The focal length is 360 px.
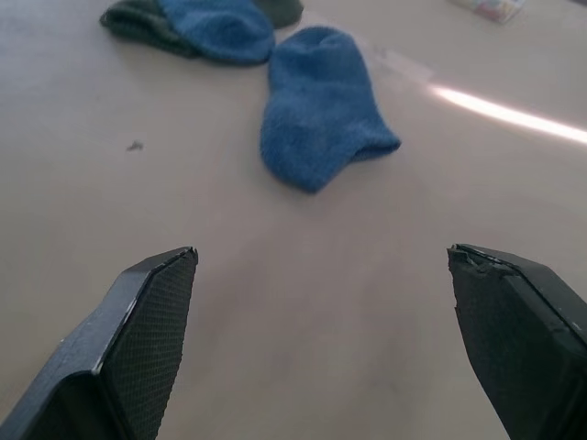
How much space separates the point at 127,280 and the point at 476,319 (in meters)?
0.077

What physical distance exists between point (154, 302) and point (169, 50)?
246mm

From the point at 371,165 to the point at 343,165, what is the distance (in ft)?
0.089

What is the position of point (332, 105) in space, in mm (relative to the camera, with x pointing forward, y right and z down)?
(233, 29, -74)

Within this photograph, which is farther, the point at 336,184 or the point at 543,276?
the point at 336,184

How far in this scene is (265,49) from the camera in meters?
0.272

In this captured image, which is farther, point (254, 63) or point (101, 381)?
point (254, 63)

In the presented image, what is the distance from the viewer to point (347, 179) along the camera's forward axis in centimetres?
21.4

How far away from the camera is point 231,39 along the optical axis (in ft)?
0.866

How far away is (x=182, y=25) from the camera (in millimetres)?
263

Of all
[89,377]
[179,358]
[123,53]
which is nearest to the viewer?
[89,377]

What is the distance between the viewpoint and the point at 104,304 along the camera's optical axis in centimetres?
6.6

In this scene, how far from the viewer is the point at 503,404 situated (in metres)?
0.071

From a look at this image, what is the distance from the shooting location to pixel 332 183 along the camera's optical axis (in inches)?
8.27

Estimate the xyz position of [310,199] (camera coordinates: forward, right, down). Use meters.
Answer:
(0.200, 0.013, -0.011)

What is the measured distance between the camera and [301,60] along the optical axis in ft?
0.872

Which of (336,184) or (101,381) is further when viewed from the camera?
(336,184)

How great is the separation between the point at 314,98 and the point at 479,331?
18.7cm

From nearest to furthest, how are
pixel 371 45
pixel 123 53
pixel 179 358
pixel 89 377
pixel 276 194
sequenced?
1. pixel 89 377
2. pixel 179 358
3. pixel 276 194
4. pixel 123 53
5. pixel 371 45

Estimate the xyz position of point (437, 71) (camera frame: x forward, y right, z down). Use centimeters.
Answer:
(30.4, 12.9, -12.6)

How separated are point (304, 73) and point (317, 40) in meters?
0.049

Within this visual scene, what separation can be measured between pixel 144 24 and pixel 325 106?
0.152 m

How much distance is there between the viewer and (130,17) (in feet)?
0.856
